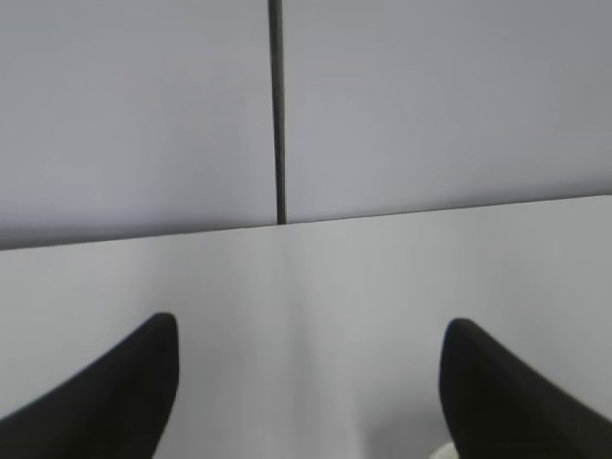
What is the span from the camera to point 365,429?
1.083 ft

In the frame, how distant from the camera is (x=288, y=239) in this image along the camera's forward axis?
1.389ft

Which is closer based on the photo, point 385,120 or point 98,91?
point 98,91

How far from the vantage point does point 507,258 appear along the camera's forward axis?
16.38 inches

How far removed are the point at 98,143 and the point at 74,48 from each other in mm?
78

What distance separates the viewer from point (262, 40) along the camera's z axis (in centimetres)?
28.8

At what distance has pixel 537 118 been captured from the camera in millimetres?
379

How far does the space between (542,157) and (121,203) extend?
0.37 meters

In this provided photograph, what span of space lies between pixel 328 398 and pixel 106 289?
0.652 ft

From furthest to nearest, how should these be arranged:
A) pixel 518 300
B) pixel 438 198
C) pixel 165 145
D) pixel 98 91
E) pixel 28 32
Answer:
pixel 438 198 → pixel 518 300 → pixel 165 145 → pixel 98 91 → pixel 28 32

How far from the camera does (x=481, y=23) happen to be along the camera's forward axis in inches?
11.78

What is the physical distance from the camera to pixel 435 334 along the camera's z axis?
1.224 ft

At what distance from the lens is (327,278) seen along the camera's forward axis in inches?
15.74

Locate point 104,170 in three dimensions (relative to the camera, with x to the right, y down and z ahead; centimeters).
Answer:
(-15.4, -3.3, 36.2)

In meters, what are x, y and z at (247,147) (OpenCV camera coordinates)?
(-0.045, -0.050, 0.357)

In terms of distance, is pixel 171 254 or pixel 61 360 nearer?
pixel 61 360

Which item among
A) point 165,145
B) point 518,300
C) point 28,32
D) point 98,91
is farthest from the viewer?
point 518,300

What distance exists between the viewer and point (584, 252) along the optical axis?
0.42m

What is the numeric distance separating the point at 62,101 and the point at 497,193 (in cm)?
37.7

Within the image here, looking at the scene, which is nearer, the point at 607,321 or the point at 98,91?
the point at 98,91

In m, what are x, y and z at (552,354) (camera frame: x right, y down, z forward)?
(0.190, 0.108, 0.366)

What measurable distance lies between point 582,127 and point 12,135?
0.44m

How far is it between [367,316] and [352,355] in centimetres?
3.4
